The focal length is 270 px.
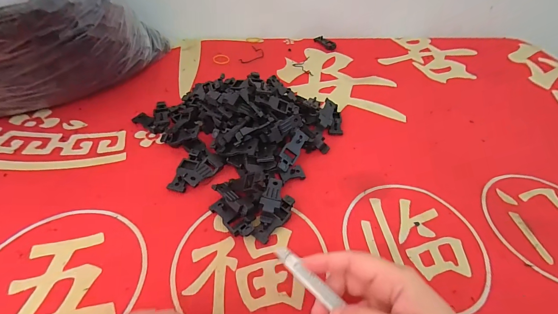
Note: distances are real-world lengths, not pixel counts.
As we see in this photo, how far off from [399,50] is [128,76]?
52.3 centimetres

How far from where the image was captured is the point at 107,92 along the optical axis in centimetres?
41.6

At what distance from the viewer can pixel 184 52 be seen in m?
0.52

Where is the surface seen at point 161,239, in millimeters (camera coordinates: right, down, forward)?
(-114, 80, 263)

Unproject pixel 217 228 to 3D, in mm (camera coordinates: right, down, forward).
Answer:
(-62, 73, 275)

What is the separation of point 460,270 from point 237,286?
0.688 feet

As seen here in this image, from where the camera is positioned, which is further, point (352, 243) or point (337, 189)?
point (337, 189)

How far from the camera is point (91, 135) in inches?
13.98

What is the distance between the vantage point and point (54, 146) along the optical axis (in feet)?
1.10

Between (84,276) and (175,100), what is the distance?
0.830 feet

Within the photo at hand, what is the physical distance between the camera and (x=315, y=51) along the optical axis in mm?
543

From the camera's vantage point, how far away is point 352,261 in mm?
207

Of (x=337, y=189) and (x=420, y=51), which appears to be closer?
(x=337, y=189)

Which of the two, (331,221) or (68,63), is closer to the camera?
(331,221)

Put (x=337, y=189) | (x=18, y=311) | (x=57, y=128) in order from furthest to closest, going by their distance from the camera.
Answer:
(x=57, y=128), (x=337, y=189), (x=18, y=311)

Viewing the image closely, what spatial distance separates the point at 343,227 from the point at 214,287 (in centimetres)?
13.9

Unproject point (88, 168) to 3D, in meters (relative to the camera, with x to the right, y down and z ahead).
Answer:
(-0.224, 0.014, 0.319)

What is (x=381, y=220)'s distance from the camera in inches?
11.58

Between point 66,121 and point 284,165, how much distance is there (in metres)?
0.30

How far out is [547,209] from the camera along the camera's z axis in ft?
1.07

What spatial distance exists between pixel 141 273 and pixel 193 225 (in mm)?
59

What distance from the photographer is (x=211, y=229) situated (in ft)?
0.90

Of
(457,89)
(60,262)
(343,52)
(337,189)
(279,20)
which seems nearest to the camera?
(60,262)
